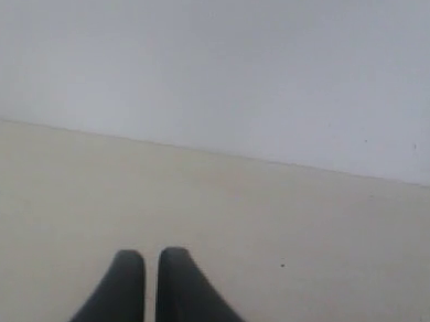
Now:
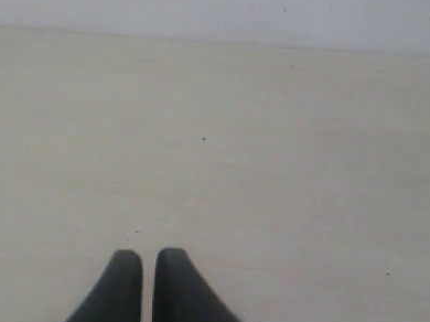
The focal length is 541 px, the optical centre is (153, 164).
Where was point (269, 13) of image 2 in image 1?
[348, 144]
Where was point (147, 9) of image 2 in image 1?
[228, 130]
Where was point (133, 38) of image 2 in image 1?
[213, 154]
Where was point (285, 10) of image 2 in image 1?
[364, 142]
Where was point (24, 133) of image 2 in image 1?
[106, 241]
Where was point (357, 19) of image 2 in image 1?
out of view
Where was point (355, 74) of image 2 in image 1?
out of view
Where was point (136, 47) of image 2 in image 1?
[214, 164]
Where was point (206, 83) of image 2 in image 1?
[283, 206]
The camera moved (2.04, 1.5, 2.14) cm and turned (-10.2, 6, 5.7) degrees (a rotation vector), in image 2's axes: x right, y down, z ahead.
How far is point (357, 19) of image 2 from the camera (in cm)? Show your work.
Match in image 1: out of view, so can't triangulate
Depth by eye ≈ 62.6 cm
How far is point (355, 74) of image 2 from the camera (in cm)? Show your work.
Match in image 1: out of view, so can't triangulate
Depth by eye ≈ 60.7 cm
